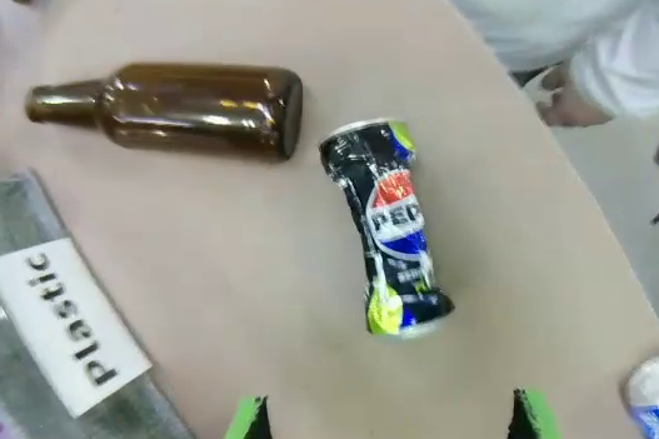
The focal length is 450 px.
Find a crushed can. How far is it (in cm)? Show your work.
Position in the image: (390, 245)
Edge pixels: (359, 122), (417, 333)
Size in the image = √((417 - 359)² + (333 - 122)²) = 219 px
Physical size ≈ 11.2 cm
Depth = focal length · physical size / size in the image = 450 · 11.2 / 219 = 23.0 cm
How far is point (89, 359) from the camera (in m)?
0.23
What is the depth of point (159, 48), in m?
0.26
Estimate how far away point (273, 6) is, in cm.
26.5
